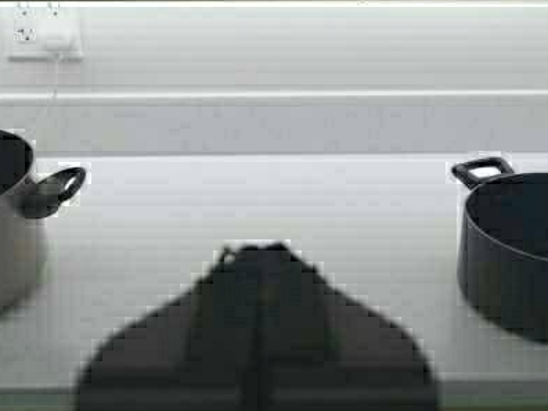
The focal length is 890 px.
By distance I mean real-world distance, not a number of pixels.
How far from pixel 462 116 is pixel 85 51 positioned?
52.2cm

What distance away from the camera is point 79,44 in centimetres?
119.1

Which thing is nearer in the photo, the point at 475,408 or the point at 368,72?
the point at 475,408

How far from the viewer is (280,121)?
123.0 cm

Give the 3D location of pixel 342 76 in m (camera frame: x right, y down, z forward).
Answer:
(0.094, -0.176, 1.214)

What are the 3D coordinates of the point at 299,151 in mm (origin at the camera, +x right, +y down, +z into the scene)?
(36, -76, 1250)

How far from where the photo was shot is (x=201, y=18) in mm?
1181

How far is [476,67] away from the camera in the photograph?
1.205 metres

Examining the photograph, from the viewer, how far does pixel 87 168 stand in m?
1.221

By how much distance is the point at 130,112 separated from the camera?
1.229 meters

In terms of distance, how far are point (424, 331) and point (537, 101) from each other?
48.4cm

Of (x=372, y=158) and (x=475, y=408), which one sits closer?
(x=475, y=408)

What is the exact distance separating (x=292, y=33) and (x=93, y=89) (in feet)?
0.932

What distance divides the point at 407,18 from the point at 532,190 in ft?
1.083

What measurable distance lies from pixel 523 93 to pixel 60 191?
0.666 meters

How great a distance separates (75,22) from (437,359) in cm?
66.1

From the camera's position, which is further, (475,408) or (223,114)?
(223,114)

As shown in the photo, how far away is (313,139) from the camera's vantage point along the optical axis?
1.242 metres

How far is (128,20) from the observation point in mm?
1178

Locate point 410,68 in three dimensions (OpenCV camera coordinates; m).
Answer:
(0.186, -0.187, 1.207)

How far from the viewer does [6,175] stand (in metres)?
1.029
